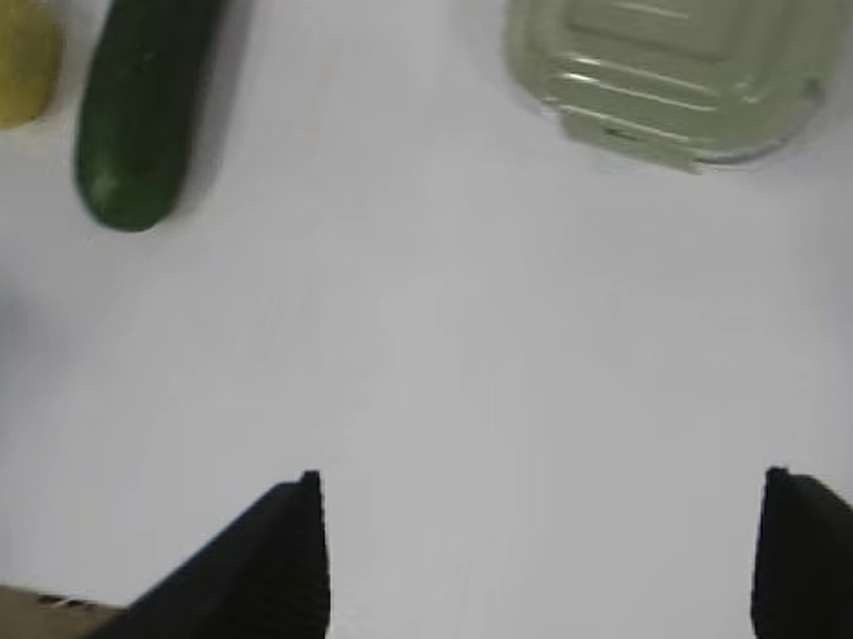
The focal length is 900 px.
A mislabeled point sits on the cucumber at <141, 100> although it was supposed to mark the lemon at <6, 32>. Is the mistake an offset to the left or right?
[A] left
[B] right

B

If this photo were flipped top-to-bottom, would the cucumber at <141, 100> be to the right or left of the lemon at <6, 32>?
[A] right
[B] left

A

